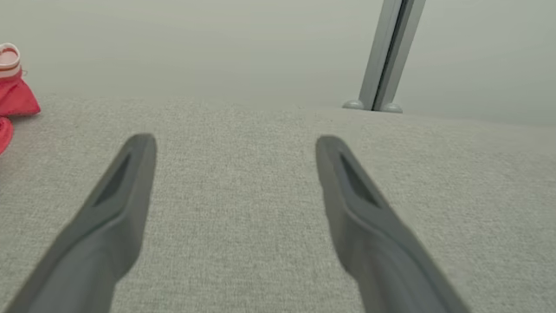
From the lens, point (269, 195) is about 306 mm away.
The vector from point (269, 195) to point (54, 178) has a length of 153 mm.
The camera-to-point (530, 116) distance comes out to 807 mm.
